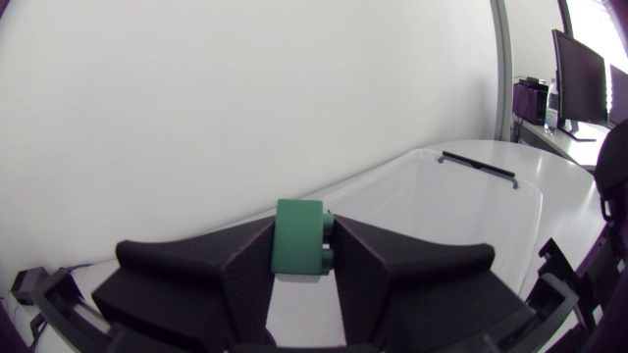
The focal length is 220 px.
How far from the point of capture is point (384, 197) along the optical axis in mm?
483

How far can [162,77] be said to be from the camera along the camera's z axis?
0.34 meters

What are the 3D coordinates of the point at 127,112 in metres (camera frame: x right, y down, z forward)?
(-0.344, -0.092, 0.323)

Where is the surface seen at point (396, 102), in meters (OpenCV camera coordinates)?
(0.277, -0.173, 0.613)

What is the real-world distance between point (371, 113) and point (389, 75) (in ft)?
0.42

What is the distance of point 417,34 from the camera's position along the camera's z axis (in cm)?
58.1

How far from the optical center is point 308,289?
295 mm

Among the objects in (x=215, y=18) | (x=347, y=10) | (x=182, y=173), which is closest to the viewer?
(x=215, y=18)

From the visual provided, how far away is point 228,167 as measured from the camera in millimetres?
452

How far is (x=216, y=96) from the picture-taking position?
0.40 meters

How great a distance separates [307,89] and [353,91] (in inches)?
5.13

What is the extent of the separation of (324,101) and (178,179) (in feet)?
1.22

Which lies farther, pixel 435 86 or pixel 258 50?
pixel 435 86

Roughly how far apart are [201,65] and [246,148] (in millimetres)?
198

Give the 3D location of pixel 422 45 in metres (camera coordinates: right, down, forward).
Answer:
(0.396, -0.385, 0.602)

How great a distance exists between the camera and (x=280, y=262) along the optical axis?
3.18 inches

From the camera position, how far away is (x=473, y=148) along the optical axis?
0.62 m

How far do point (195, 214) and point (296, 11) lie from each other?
504mm

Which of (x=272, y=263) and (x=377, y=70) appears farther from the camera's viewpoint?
(x=377, y=70)

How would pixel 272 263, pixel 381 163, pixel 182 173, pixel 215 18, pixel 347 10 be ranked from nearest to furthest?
pixel 272 263 < pixel 215 18 < pixel 182 173 < pixel 347 10 < pixel 381 163

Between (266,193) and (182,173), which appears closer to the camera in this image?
(182,173)

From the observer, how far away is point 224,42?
1.221ft

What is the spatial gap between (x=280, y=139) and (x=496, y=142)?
81.3 centimetres
